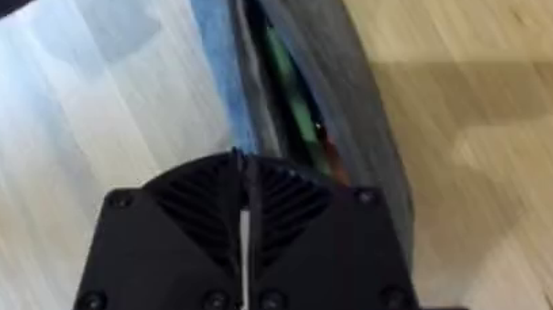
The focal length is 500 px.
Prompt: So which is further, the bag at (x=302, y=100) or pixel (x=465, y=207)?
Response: Pixel (x=465, y=207)

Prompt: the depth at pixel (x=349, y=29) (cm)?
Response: ~27.0 cm

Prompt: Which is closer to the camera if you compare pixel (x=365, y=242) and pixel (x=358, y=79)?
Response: Pixel (x=365, y=242)

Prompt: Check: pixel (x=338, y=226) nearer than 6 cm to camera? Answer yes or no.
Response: No

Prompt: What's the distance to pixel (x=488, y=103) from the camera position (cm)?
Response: ~30.1 cm

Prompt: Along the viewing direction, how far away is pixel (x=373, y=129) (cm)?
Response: ~24.1 cm

